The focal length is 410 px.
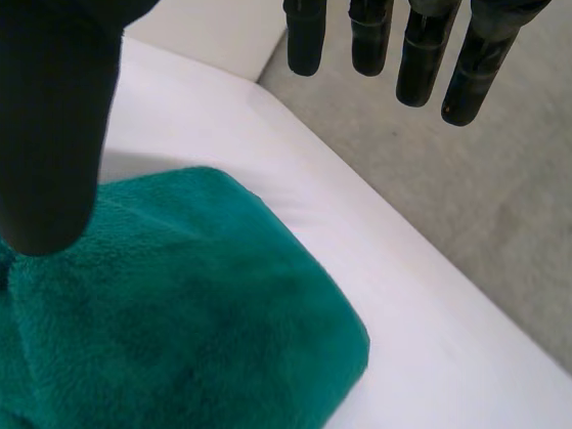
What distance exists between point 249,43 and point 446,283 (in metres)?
0.614

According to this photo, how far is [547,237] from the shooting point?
56.8 cm

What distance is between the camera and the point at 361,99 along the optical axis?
0.767 metres

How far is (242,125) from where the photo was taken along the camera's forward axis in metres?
0.631

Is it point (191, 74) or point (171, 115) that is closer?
point (171, 115)

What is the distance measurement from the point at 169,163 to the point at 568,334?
57.4cm

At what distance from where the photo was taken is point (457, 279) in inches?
24.03

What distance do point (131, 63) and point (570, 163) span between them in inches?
25.21

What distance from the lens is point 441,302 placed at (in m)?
0.527

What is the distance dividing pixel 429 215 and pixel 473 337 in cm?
23.8

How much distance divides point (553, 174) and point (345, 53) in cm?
43.4

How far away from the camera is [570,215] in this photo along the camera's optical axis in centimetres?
55.1

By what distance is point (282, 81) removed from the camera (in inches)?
35.40

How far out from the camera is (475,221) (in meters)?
0.633

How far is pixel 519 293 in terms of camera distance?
1.939 ft

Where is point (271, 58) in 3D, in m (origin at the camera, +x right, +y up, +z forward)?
(-0.033, 0.354, 0.916)

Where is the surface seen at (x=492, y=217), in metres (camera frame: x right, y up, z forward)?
(0.319, -0.005, 0.616)

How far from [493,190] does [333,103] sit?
351 mm

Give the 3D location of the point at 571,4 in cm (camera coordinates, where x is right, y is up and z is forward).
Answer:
(39.7, 29.2, 55.2)

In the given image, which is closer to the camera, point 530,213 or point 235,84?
point 530,213

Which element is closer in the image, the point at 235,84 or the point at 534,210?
the point at 534,210
